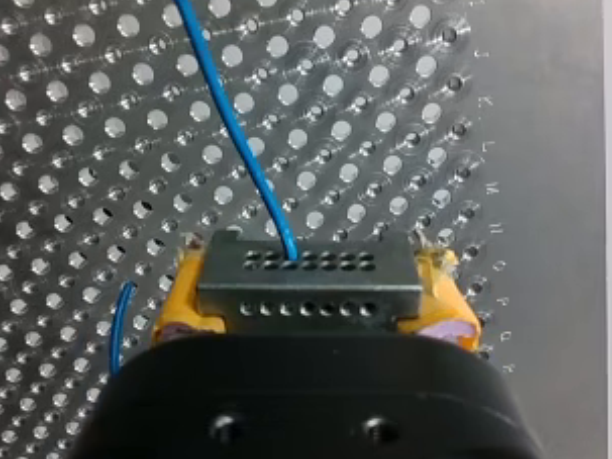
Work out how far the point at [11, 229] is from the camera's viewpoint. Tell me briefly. The scene depth at the point at [11, 229] is 30.3 centimetres.
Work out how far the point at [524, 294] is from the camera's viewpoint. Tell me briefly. The scene depth at the point at [524, 294] is 32.8 centimetres.
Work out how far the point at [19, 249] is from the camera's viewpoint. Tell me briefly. The scene depth at the point at [19, 249] is 31.0 centimetres.
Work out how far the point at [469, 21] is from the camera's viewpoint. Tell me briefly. The scene depth at the point at [469, 21] is 27.8 centimetres.
